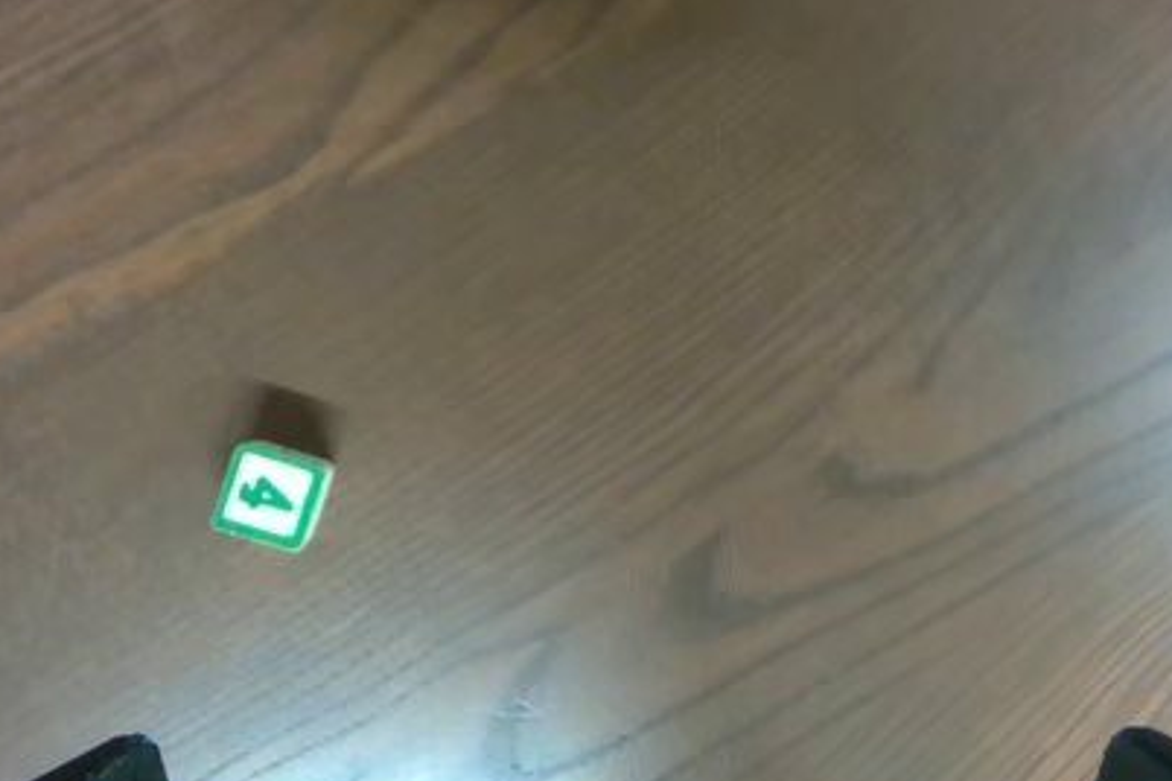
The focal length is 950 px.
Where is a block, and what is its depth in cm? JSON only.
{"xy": [272, 493], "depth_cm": 30.7}
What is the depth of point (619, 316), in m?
0.358
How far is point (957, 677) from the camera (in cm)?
39.3
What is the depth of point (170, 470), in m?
0.329
